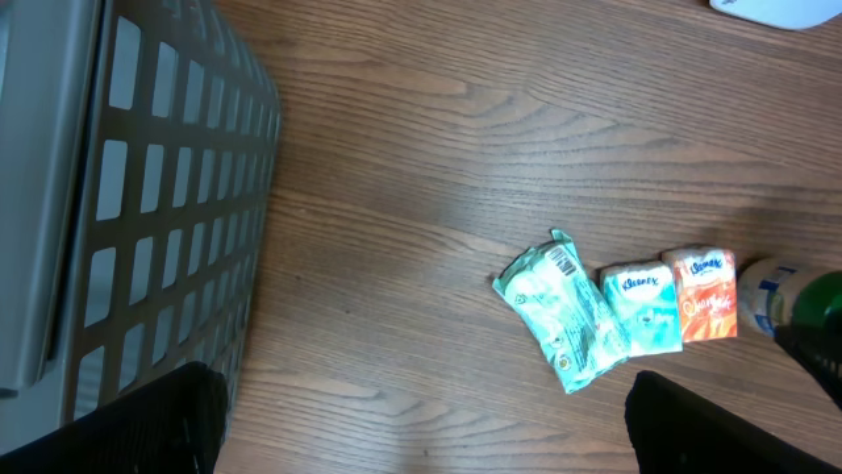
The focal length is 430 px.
Is the teal foil packet near column 545, row 287 more than 0.03 m wide? -> Yes
Please say which way the grey lattice basket near column 182, row 123 must be moved horizontally for it to be centred in this photo. -> Right
Horizontally in the photo, is the path from the teal foil packet near column 545, row 287 to the grey lattice basket near column 182, row 123 to the right or to the left? -> Left
Destination is the teal foil packet near column 545, row 287. Moving the grey lattice basket near column 182, row 123 there: closer to the camera or farther from the camera? -> Farther
Which vertical direction in the image is the teal foil packet near column 545, row 287 from the grey lattice basket near column 182, row 123? Answer up or down. -> Down
